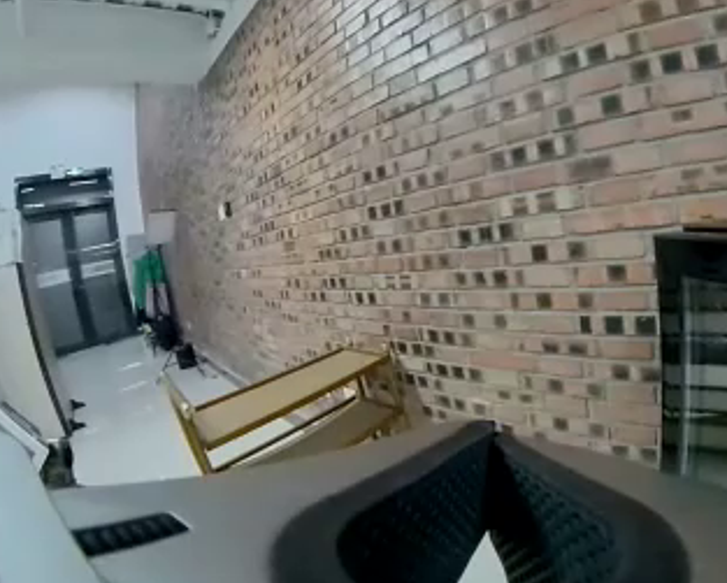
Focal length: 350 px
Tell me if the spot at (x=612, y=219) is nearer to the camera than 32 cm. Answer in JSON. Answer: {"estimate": false}
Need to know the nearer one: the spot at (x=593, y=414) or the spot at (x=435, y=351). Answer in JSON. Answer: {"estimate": "spot at (x=593, y=414)"}
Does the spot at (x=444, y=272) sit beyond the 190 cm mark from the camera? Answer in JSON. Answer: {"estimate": false}
